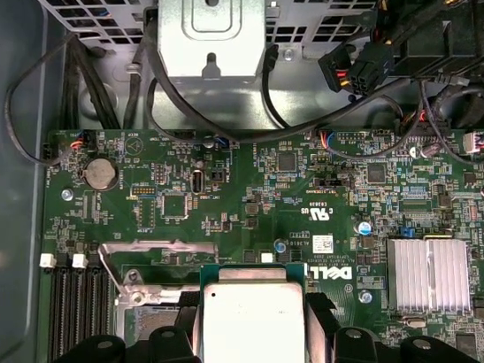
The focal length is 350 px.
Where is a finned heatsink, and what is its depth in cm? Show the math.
Position in the image: (429, 281)
Endpoints: (389, 275), (467, 275)
Apparent span = 467 - 389 = 78 px
Actual span: about 4.7 cm
Depth = focal length * actual span / apparent span = 350 * 4.7 / 78 = 21.1 cm
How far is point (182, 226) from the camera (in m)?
0.228
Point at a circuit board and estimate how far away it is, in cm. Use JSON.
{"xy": [244, 198], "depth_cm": 22.9}
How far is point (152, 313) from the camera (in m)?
0.220
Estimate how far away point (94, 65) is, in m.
0.258
